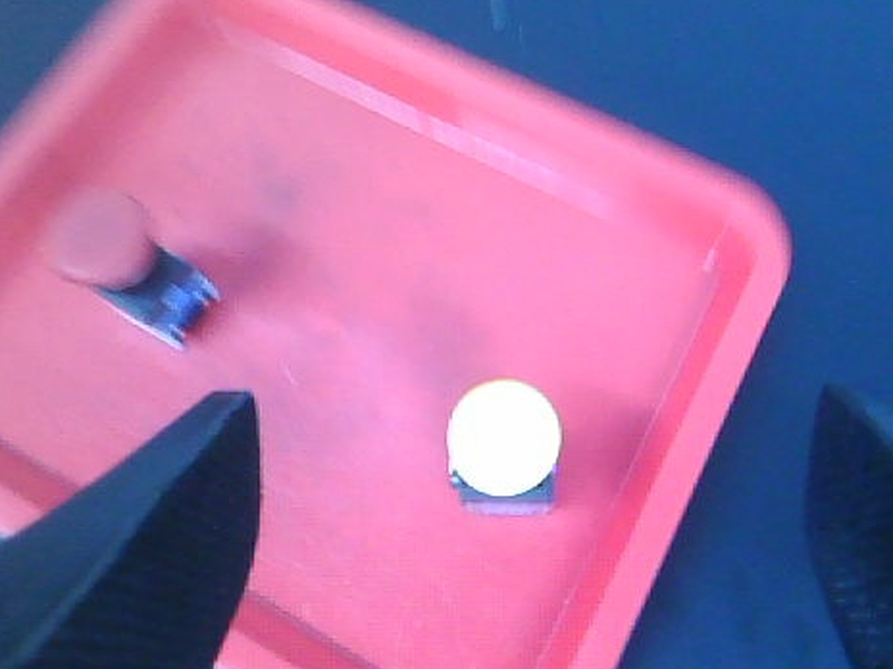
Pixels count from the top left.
**How far forward until the jaws are level with the red tray at (414, 225)? [centimeters]**
33

**How far left or right should I steer the arm to line up with the red tray at (414, 225)? [centimeters] Count right as positive.**
-5

